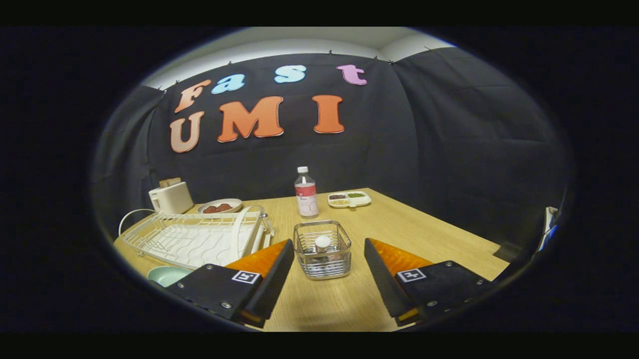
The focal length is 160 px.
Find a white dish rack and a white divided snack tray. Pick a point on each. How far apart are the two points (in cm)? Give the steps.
White dish rack: pixel (191, 241), depth: about 31.9 cm
White divided snack tray: pixel (358, 201), depth: about 57.4 cm
Gap in the image plane: about 50.3 cm
Depth gap = 57.4 - 31.9 = 25.5 cm
Total distance = sqrt(gap in the image plane^2 + depth gap^2) = sqrt(50.3^2 + 25.5^2) = 56.4 cm
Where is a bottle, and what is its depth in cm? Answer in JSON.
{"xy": [305, 183], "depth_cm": 46.5}
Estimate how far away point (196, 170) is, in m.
0.667
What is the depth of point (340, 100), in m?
0.718
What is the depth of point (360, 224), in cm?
41.8
